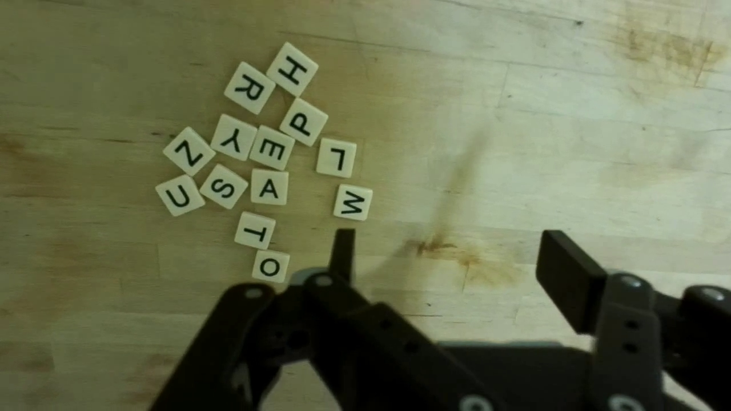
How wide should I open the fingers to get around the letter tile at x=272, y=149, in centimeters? 1.9
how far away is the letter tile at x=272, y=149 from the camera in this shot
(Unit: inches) 8.5
